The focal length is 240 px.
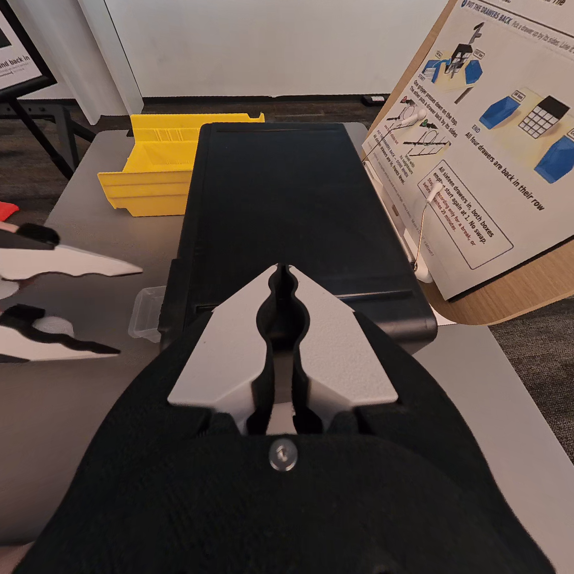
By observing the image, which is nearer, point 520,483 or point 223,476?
point 223,476

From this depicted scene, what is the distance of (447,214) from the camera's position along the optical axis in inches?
9.70

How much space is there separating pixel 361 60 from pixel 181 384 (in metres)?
3.263

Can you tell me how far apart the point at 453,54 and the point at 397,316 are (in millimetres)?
315

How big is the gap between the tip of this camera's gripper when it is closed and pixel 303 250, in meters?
0.024

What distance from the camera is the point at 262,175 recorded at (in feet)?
0.701

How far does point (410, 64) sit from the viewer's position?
320 millimetres

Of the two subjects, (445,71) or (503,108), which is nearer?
(503,108)

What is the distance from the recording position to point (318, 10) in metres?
2.035

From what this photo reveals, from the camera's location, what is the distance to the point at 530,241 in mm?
184

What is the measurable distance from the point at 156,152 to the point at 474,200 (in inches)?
24.81

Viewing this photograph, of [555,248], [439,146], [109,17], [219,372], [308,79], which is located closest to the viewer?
[219,372]

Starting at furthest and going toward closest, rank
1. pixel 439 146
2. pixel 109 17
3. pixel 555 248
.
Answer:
pixel 109 17 > pixel 439 146 > pixel 555 248

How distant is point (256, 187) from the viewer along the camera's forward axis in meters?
0.205

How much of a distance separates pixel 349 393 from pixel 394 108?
40.6 cm

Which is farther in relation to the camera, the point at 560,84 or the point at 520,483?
the point at 520,483

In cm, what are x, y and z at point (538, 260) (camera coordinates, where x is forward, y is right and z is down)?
(18.0, 18.8, -2.0)

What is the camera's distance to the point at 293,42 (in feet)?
7.127

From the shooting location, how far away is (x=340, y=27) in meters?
2.132

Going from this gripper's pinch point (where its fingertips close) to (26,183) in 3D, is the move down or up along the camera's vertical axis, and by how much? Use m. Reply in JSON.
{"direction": "up", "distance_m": 0.700}

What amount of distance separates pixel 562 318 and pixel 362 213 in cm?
167.3

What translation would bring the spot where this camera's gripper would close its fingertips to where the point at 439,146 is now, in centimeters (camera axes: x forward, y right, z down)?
(11.2, 16.9, -14.1)

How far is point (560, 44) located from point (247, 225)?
269mm

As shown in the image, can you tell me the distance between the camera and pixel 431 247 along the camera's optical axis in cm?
25.6

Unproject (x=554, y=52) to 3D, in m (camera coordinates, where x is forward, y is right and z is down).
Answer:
(0.182, 0.202, -0.177)

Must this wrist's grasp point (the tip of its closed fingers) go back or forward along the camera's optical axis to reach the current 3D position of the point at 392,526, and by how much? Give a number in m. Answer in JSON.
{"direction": "back", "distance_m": 0.112}

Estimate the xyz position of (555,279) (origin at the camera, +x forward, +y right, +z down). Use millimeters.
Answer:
(171, 191, -5)
